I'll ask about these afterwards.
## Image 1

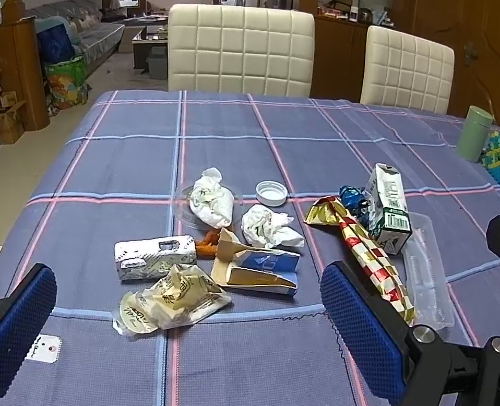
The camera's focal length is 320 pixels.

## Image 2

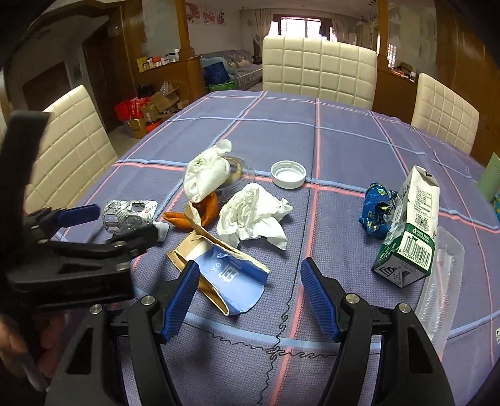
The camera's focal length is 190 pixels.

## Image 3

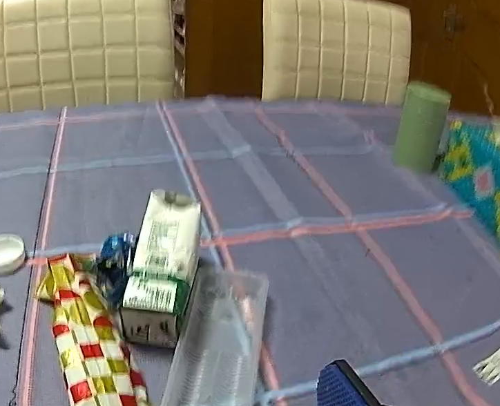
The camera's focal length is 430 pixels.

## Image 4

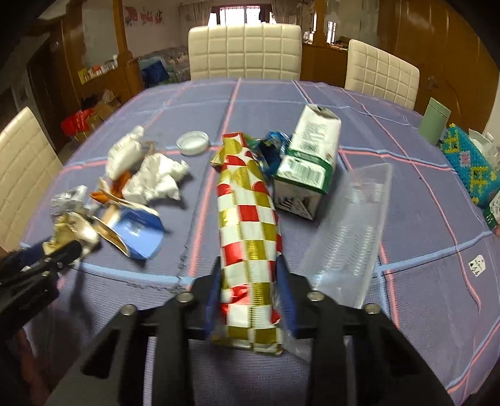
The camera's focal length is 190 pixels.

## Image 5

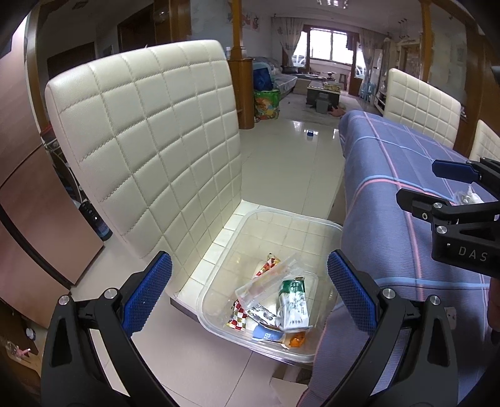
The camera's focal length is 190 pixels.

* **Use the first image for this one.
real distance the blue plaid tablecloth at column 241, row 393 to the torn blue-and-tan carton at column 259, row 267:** 117 mm.
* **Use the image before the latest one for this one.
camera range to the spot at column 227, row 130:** 252 mm.
